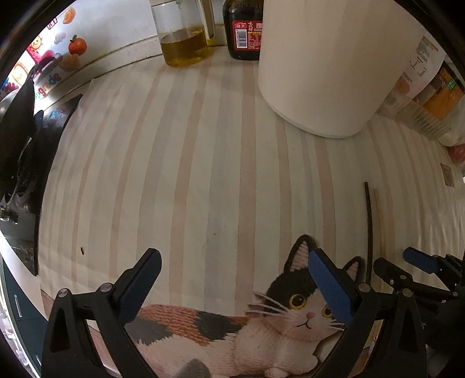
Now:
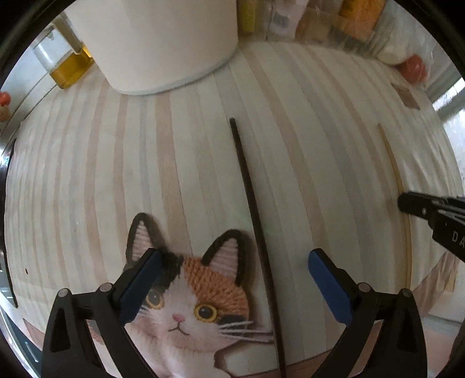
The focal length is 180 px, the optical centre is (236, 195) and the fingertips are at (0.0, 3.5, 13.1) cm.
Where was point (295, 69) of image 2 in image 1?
[393, 147]
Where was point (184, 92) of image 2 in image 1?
[335, 146]
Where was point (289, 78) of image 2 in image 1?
[390, 155]
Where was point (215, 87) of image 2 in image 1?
[354, 151]
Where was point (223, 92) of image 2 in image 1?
[359, 157]
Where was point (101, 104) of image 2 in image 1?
[251, 114]
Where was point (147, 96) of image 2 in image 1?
[306, 133]
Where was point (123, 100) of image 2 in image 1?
[279, 124]
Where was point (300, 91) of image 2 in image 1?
[395, 168]
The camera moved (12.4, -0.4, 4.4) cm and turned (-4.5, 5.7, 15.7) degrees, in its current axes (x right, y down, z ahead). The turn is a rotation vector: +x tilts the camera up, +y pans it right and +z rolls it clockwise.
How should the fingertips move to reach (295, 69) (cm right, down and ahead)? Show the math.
In image 1: (393, 147)
Lens distortion: too large to triangulate
Depth by eye ~ 14.6 cm
Right of the camera ~ 6.1 cm
Down from the camera ~ -13.0 cm
Offset = (right, down, depth) - fingertips = (6.1, -13.0, 14.6) - (0.0, 3.5, 13.1) = (6.1, -16.5, 1.5) cm
Is that point where the fingertips would close? no
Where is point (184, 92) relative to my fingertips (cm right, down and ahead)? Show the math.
In image 1: (335, 146)
Lens distortion: too large to triangulate
Depth by eye ~ 14.1 cm
Right of the camera ~ -4.8 cm
Down from the camera ~ -9.4 cm
Offset = (right, down, depth) - fingertips = (-4.8, -9.4, 14.1) - (0.0, 3.5, 13.1) = (-4.8, -12.9, 1.0) cm
Is that point where the fingertips would close? no
